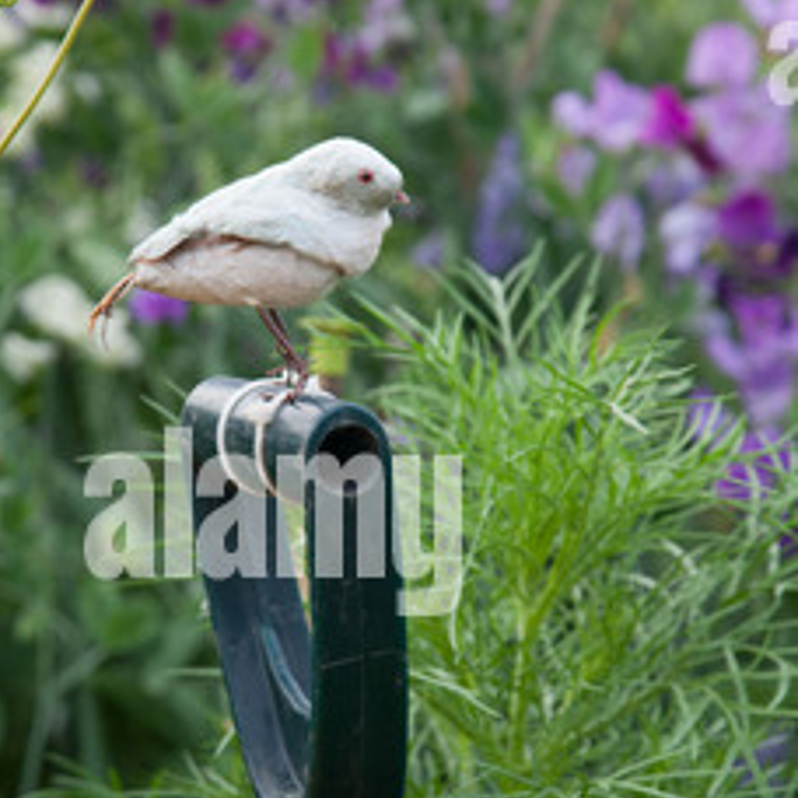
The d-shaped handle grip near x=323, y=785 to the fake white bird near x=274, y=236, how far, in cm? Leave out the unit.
19.5

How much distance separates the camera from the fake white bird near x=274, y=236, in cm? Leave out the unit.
102.3

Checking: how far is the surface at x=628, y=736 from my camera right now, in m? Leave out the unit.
1.249

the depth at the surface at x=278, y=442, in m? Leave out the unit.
1.028

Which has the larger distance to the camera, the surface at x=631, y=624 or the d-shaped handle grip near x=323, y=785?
surface at x=631, y=624

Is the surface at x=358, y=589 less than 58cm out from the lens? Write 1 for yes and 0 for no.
0

